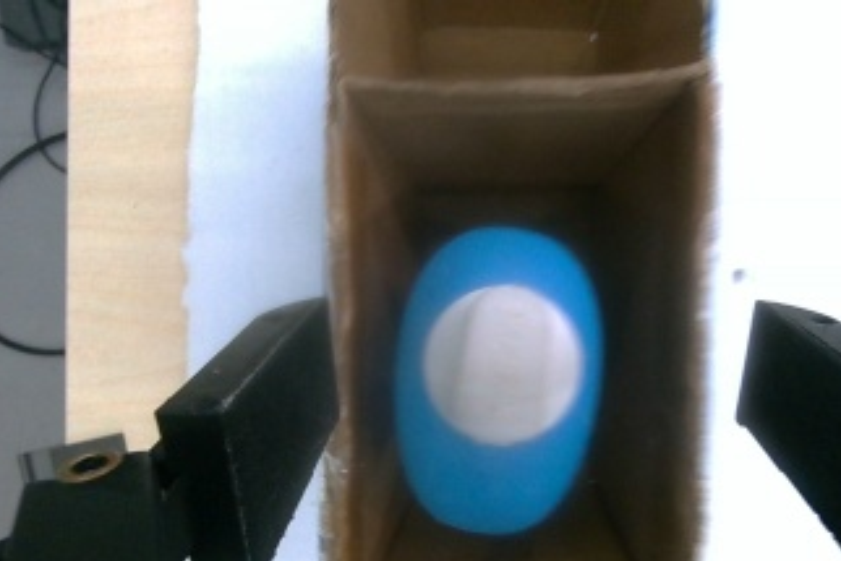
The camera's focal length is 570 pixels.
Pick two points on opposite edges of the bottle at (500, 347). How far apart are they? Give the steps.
Real size ≈ 7.8 cm
Edge pixels: (488, 534), (508, 229)
Size in the image = √((508 - 488)² + (534 - 229)²) = 306 px
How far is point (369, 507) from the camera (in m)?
0.174
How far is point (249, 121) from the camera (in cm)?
31.5
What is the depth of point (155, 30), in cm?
32.7
